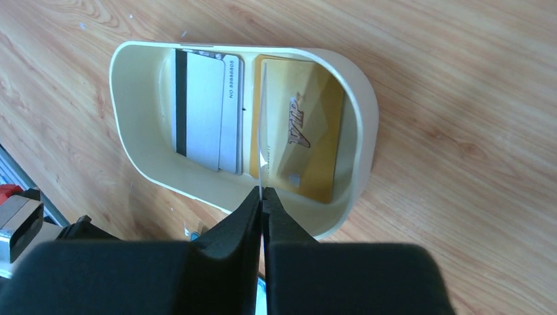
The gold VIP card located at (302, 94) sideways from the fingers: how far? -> right 21mm
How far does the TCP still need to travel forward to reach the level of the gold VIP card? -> 53mm
